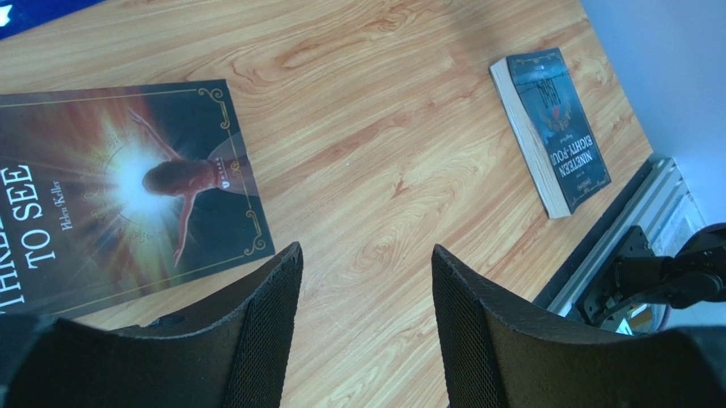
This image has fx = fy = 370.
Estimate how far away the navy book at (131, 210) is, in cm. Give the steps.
Actual size ≈ 14.7 cm
Edges: (123, 88), (138, 297)
Size in the image = sqrt((138 - 123)^2 + (297 - 88)^2) = 210 px
Distance from the camera = focal length * actual size / size in the image = 370 * 14.7 / 210 = 25.9 cm
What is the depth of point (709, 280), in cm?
39.7
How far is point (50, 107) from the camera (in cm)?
23.7
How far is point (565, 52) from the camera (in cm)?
56.1
